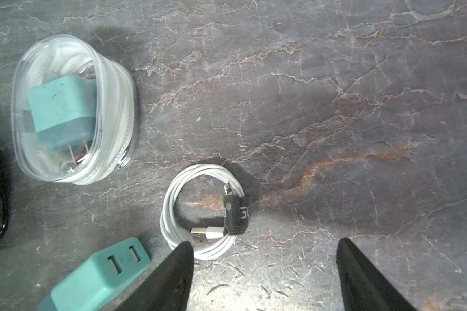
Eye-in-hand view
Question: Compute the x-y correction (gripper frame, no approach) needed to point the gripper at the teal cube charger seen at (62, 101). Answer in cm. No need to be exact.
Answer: left: 15cm / up: 5cm

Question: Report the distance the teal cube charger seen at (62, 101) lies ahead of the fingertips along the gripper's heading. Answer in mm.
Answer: 80mm

